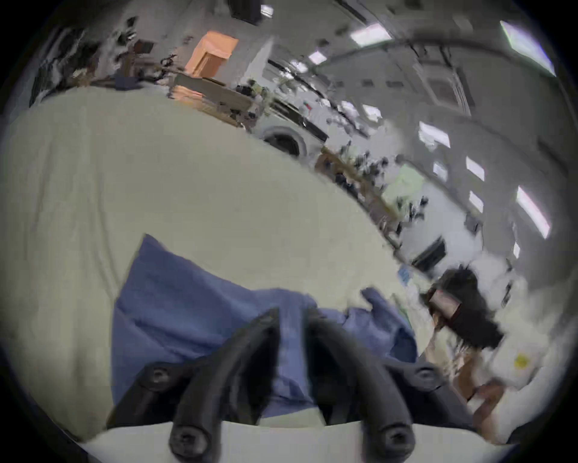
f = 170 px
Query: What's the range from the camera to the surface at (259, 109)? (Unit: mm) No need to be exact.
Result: 1132 mm.
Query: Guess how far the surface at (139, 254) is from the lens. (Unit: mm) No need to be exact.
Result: 135 mm.
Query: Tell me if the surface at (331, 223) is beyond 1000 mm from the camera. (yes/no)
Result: No.
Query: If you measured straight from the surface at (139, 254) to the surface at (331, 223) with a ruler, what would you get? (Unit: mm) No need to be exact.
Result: 512 mm.
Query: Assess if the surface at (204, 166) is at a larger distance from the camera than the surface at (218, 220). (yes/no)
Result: Yes.
